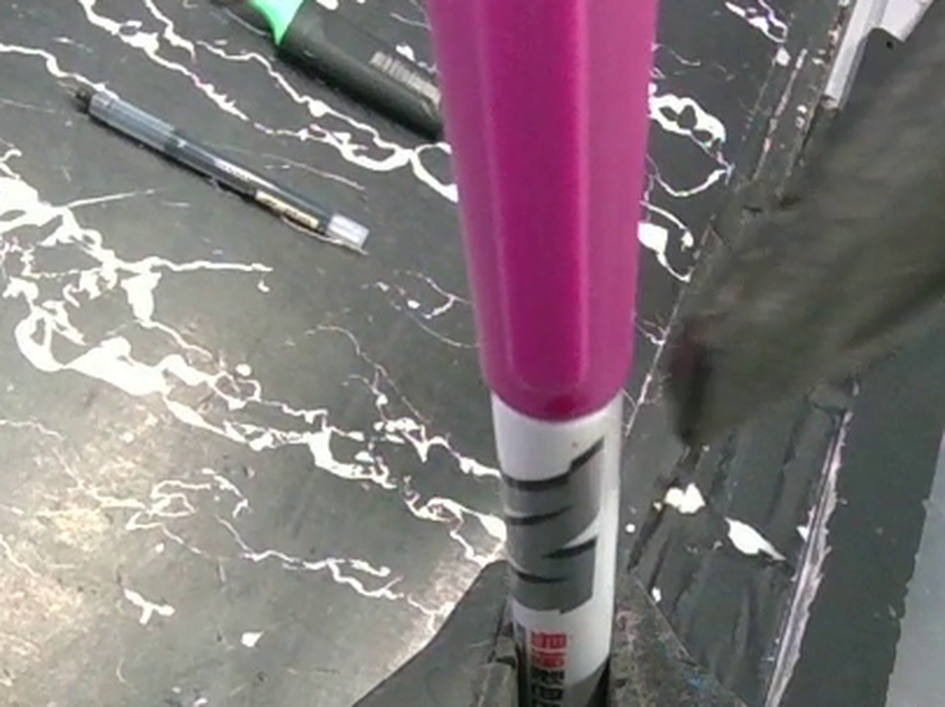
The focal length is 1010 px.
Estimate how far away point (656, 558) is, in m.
0.418
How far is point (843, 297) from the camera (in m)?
0.068
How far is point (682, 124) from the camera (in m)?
0.497
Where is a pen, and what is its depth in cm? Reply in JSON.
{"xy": [106, 108], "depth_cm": 37.3}
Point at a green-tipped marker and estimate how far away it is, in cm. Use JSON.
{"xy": [339, 54], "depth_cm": 41.2}
